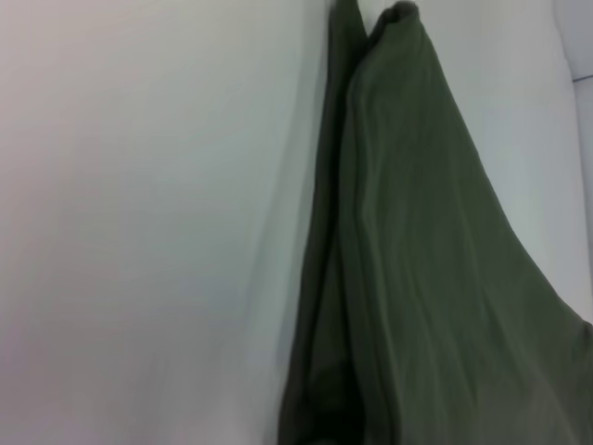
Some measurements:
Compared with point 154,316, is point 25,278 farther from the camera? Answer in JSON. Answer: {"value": false}
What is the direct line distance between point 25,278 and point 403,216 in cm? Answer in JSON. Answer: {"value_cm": 18.2}
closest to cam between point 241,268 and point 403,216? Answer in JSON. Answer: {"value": "point 241,268"}
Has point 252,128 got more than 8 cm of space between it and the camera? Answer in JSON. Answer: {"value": true}
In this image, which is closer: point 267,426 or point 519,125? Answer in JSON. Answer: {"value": "point 267,426"}
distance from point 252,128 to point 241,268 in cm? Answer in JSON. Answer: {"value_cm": 5.0}
